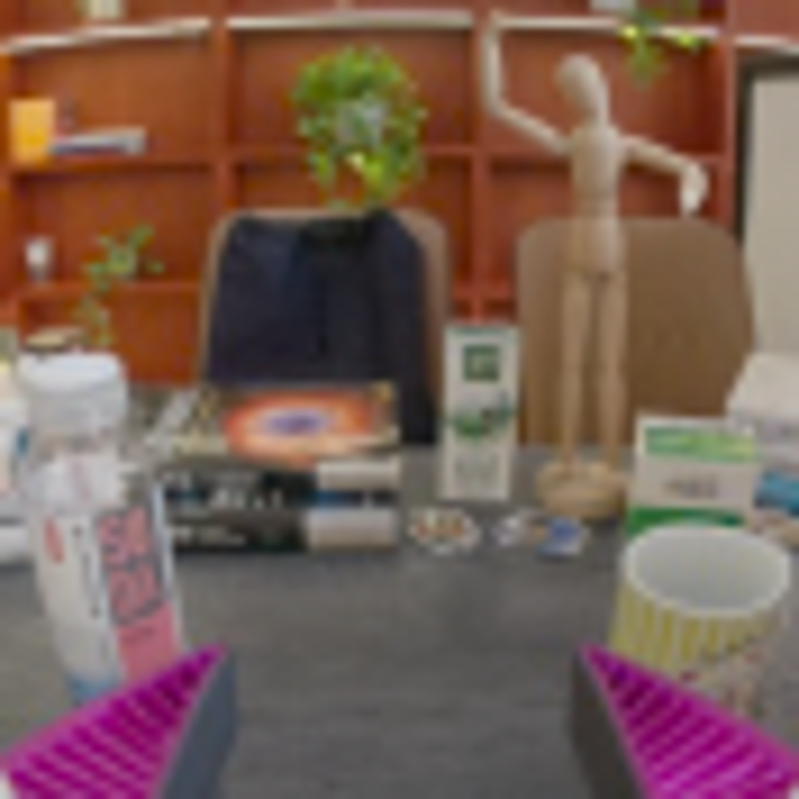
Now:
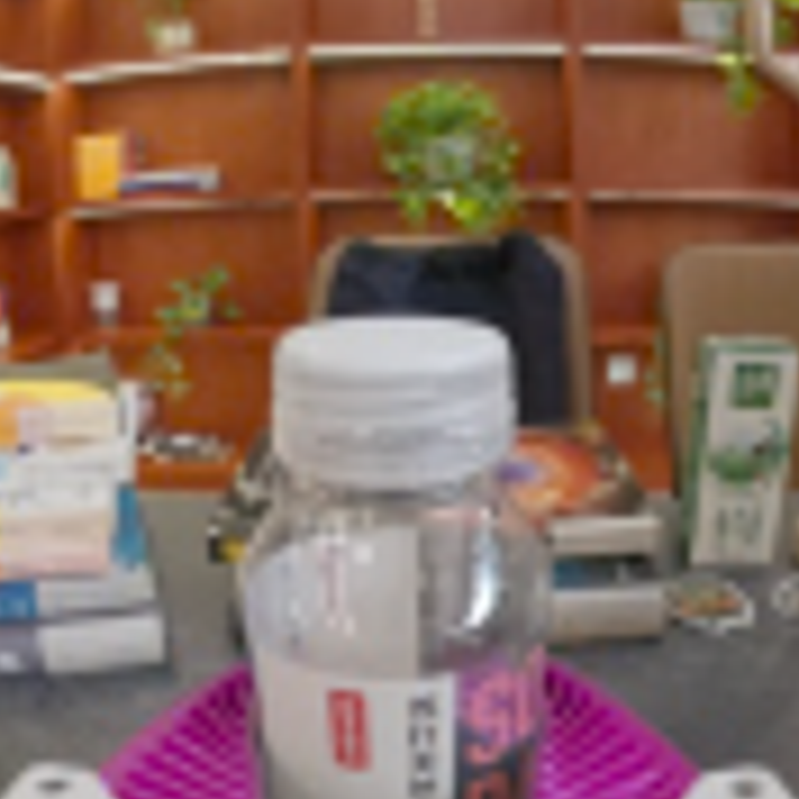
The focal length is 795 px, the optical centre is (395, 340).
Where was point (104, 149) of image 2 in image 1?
[37, 113]
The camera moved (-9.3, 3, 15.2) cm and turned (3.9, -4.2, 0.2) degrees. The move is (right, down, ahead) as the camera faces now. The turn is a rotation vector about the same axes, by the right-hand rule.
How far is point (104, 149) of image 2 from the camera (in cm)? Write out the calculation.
Same point in image 1: (37, 113)
Lens distortion: too large to triangulate
Estimated depth ≈ 247.5 cm
